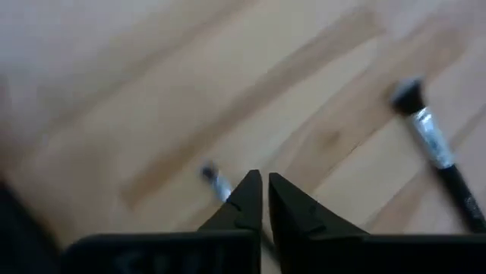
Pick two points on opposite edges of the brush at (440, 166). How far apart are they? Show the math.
True size: about 12.3 cm
Edges: (402, 80), (467, 226)
Size in the image = sqrt((467 - 402)^2 + (226 - 80)^2) = 160 px
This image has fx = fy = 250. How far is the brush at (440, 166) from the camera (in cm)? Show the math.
Distance from the camera = focal length * true size / size in the image = 250 * 12.3 / 160 = 19.2 cm
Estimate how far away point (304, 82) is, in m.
0.19
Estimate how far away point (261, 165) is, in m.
0.18
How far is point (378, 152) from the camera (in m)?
0.19
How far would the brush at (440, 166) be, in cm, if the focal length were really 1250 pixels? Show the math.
Distance from the camera = focal length * true size / size in the image = 1250 * 12.3 / 160 = 96.1 cm
